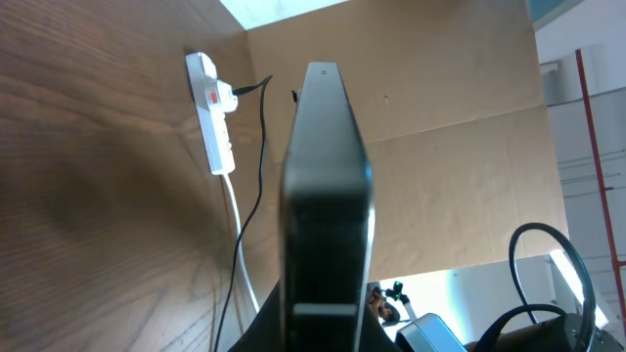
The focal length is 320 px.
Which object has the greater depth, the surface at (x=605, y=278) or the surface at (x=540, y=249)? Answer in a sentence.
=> Given the surface at (x=605, y=278) and the surface at (x=540, y=249), the farther one from the lens is the surface at (x=605, y=278).
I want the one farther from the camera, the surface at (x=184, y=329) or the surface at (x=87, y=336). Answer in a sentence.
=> Of the surface at (x=184, y=329) and the surface at (x=87, y=336), the camera is farther from the surface at (x=184, y=329).
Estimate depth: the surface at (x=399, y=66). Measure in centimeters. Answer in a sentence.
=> In camera coordinates, the surface at (x=399, y=66) has a depth of 91 cm.
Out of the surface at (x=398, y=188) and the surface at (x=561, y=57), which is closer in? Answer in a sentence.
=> Of the surface at (x=398, y=188) and the surface at (x=561, y=57), the camera is closer to the surface at (x=398, y=188).
